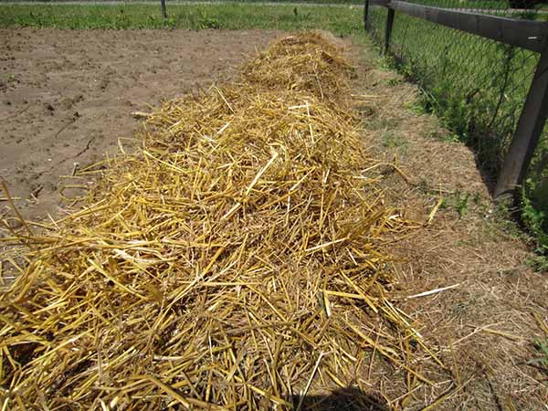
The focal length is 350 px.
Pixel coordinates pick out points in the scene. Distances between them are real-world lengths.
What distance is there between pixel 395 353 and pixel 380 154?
74.6 inches

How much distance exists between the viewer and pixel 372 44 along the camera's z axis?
285 inches

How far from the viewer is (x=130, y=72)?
16.7 feet

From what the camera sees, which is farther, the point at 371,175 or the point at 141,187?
the point at 371,175

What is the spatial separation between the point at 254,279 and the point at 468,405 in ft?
3.25

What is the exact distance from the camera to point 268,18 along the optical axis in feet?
32.9

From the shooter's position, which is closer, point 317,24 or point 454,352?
point 454,352

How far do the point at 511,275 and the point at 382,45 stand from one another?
5.79m

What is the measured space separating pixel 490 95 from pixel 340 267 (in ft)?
8.56

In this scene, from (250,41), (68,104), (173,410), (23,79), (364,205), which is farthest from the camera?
(250,41)

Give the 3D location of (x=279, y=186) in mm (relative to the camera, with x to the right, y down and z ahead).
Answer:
(29, -110, 2057)

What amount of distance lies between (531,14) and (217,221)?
9.31 feet

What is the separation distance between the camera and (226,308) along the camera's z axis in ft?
5.14

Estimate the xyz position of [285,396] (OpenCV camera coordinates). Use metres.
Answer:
(0.04, 0.73, 1.33)

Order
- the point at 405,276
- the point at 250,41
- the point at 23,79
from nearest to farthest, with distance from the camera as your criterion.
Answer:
the point at 405,276
the point at 23,79
the point at 250,41

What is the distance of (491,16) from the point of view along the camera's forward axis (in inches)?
105

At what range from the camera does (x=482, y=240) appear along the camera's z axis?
2.05 metres

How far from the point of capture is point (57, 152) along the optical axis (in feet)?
10.0

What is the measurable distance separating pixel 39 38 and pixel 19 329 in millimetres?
7919

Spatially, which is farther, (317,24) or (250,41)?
(317,24)

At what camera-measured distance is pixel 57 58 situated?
5.74 meters

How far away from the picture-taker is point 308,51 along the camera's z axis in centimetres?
496

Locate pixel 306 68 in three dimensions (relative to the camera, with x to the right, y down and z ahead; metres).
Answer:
(0.39, -1.67, 4.27)
